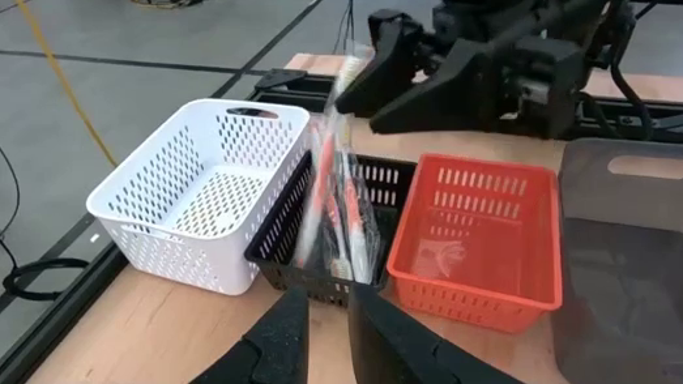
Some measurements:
Query: Of the black basket @ (388, 174) and the white basket @ (182, 203), which would the gripper's fingertips have to travel a shorter distance to reach?
1. the white basket
2. the black basket
Result: 2
Query: Relative to the orange basket @ (474, 255), which way is the white basket @ (182, 203) in the photo: right or left?
1. right
2. left
Result: 2
Query: Tell me whether the black basket @ (388, 174) needs to go down or up in the image to reach the orange basket @ (474, 255).
1. down
2. up
Result: 1
